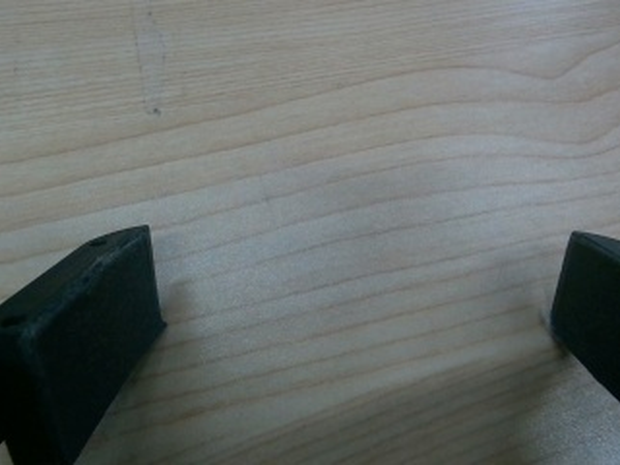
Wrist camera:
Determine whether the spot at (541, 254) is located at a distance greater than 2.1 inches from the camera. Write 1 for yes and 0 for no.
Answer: 1
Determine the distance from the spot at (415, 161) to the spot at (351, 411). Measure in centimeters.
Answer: approx. 6.8 centimeters
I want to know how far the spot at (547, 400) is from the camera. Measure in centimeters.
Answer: approx. 9.2 centimeters
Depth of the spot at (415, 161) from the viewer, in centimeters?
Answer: approx. 11.8 centimeters
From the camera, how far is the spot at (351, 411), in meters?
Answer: approx. 0.091 meters
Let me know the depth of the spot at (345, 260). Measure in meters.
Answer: approx. 0.106 meters
